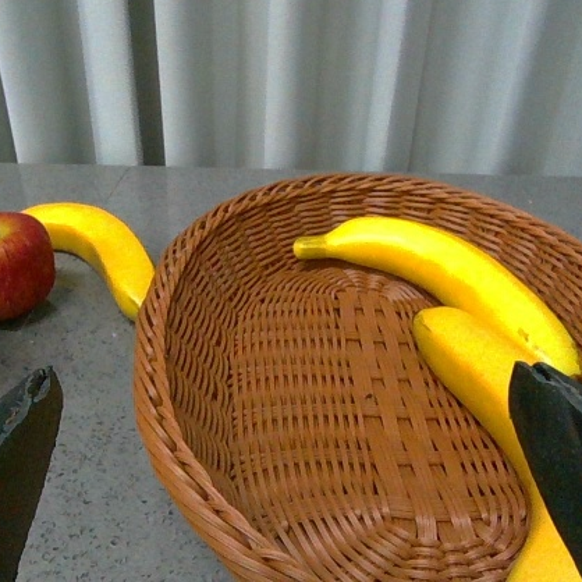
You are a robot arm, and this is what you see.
Q: For a robot that picked up the apple, which way would it carry it to reach the basket at (304, 439), left or right in the frame?
A: right
Q: relative to the banana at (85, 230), is the basket at (304, 439) down or up in the photo
A: down
Q: Assuming the apple stays put, should the basket at (304, 439) be carried down or up in the picture to reach it?
A: up
